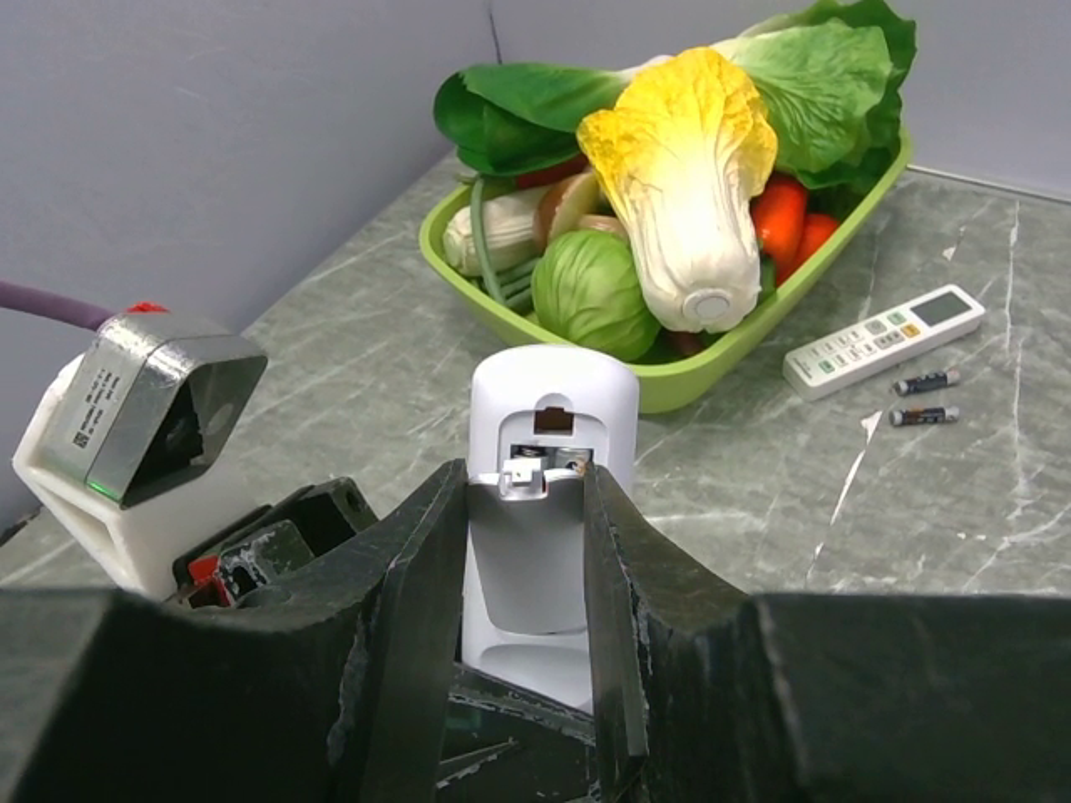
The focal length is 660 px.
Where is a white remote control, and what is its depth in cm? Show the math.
Pixel: (857, 352)
Edges: (789, 381), (976, 301)
Size in pixels = √((976 − 789)² + (381 − 301)²) = 203 px
Actual size ≈ 15.4 cm
Depth = focal length × actual size / size in pixels = 660 × 15.4 / 203 = 50.1 cm
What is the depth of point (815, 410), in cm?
46.4
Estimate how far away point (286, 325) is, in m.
0.60
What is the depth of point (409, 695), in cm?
8.1
